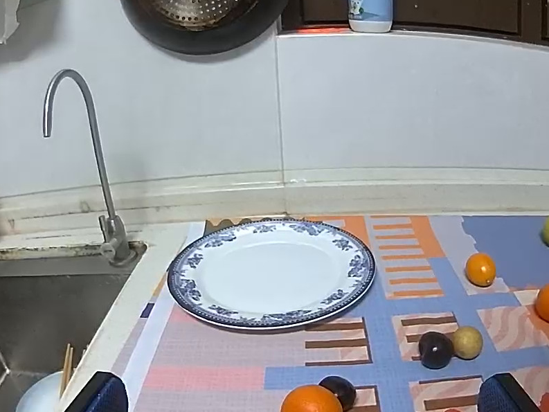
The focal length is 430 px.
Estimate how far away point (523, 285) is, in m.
0.414
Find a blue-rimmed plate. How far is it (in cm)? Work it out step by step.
Pixel: (271, 273)
Edge pixels: (167, 280), (374, 269)
Apparent size = sqrt((374 - 167)^2 + (280 - 269)^2) = 207 px
True size ≈ 21.5 cm
Distance from the camera = focal length * true size / apparent size = 430 * 21.5 / 207 = 44.7 cm
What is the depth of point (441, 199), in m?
0.577
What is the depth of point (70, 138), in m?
0.543
